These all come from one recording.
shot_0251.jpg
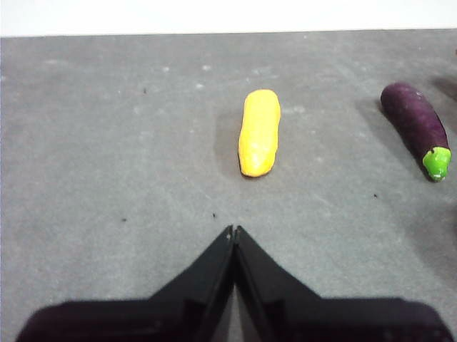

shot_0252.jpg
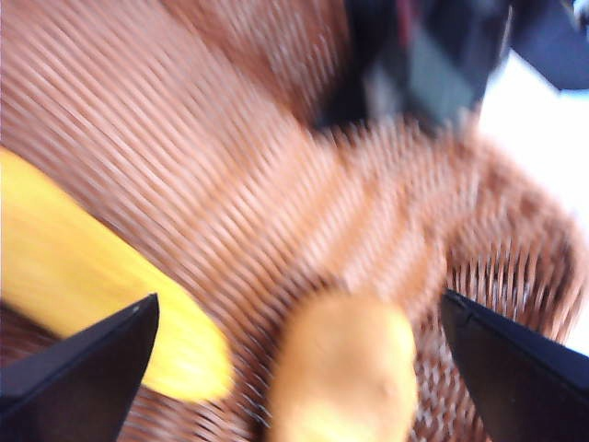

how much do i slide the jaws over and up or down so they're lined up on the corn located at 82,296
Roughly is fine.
Left by 0.07 meters, up by 0.00 meters.
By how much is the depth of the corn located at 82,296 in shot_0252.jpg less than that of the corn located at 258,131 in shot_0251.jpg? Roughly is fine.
0.17 meters.
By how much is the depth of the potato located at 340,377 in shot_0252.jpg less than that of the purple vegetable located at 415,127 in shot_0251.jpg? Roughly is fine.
0.17 meters.
